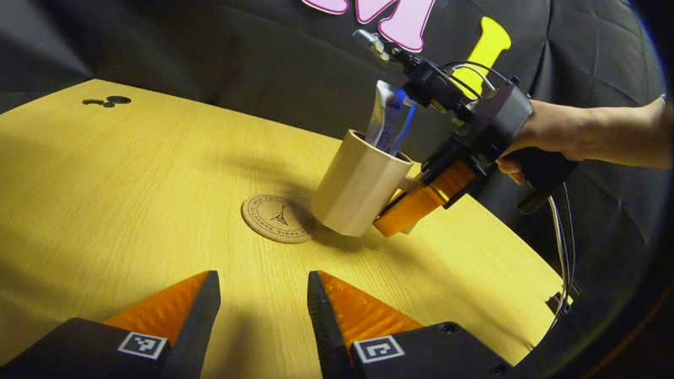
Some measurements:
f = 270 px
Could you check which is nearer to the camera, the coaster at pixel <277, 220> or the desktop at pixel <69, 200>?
the desktop
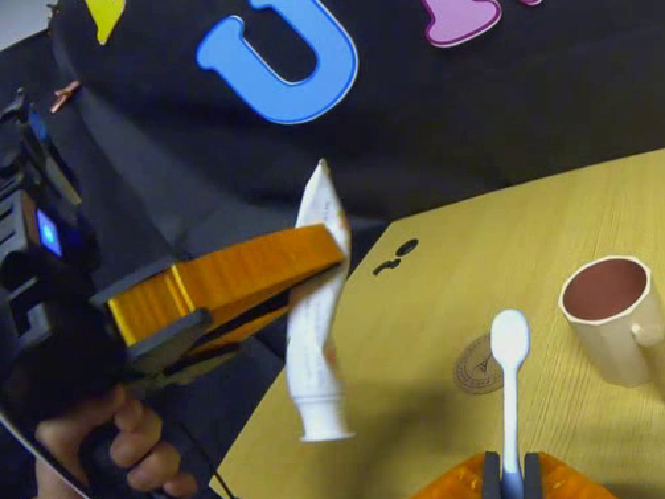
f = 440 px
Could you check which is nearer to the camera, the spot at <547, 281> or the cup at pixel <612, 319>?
the cup at pixel <612, 319>
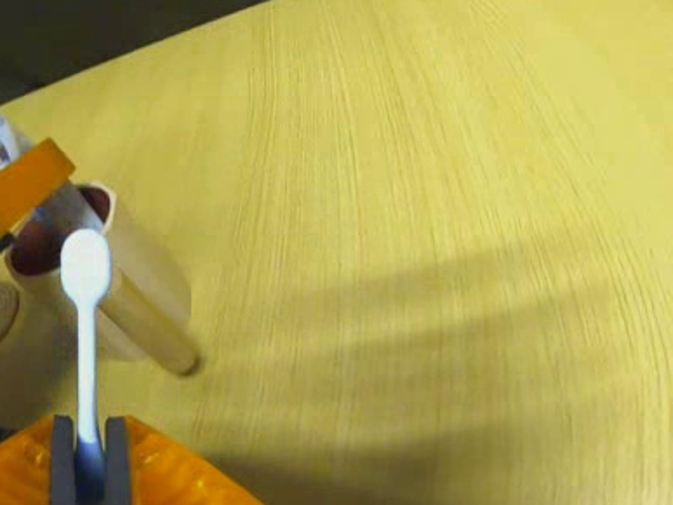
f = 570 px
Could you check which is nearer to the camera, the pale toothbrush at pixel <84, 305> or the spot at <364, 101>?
the pale toothbrush at pixel <84, 305>
